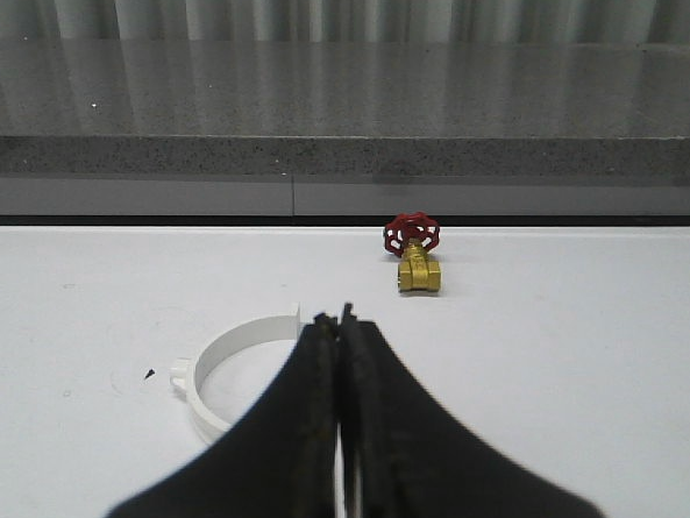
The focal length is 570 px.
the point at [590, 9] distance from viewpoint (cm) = 101.6
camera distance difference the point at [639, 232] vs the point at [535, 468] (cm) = 25.4
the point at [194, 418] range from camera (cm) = 35.1
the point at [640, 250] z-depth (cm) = 54.7
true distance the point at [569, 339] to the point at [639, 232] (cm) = 21.7
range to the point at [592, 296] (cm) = 48.1
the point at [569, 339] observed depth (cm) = 43.0
